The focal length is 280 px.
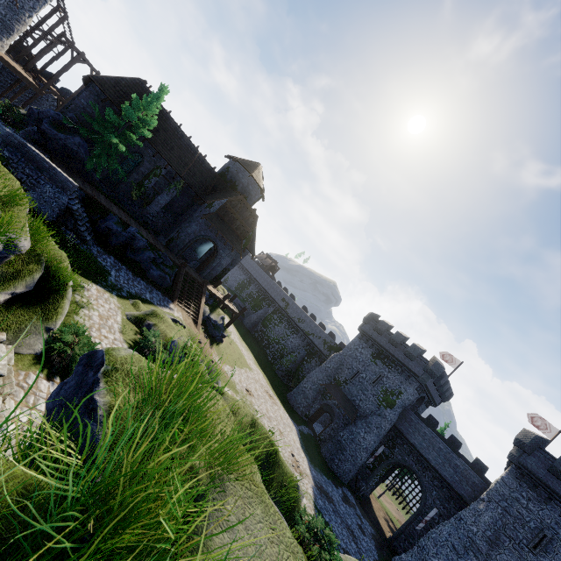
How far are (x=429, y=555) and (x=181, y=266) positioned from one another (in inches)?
1297

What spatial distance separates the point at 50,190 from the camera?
16.1 m

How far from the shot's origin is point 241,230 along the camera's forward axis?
30.4m

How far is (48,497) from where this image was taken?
5.15ft

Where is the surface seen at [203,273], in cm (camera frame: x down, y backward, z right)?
(-71, -3048, -834)

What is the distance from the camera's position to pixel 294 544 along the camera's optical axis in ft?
9.09

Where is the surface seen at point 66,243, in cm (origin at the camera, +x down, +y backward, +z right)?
(-216, -1625, -1242)

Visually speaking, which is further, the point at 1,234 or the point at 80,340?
the point at 80,340

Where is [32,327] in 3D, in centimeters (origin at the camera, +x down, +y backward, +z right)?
(126, -755, -667)

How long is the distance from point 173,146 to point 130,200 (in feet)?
21.3

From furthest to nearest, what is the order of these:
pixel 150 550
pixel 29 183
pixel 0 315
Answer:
pixel 29 183
pixel 0 315
pixel 150 550

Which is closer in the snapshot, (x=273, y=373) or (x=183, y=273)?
(x=183, y=273)

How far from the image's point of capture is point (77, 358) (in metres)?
8.10

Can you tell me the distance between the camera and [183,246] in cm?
2795

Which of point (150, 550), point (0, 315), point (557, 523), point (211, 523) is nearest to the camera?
point (150, 550)

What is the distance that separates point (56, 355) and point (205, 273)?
22.8 m

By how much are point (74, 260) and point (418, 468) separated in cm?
3745

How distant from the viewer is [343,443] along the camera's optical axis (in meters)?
32.2

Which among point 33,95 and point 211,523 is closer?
point 211,523

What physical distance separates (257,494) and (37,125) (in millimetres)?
26766

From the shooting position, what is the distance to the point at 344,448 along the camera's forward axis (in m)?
31.9

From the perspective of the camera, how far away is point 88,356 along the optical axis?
298 cm

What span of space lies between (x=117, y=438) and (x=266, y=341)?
50918mm
